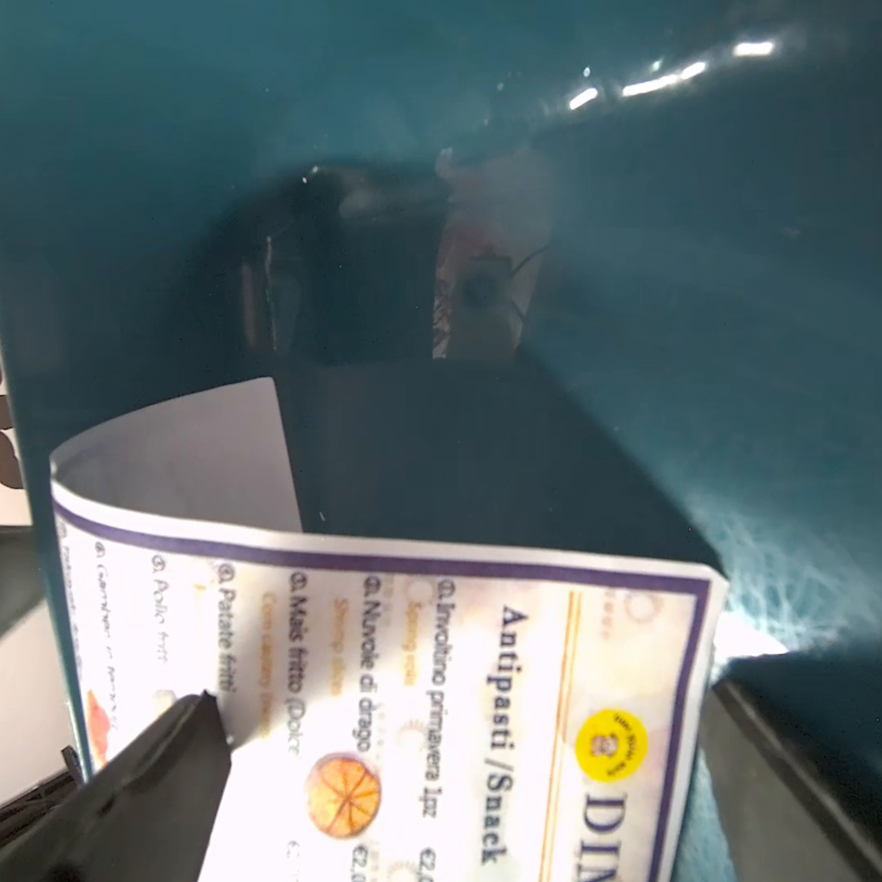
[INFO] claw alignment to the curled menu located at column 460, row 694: Left by 0.001 m, up by 0.008 m
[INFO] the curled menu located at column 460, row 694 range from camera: 0.090 m
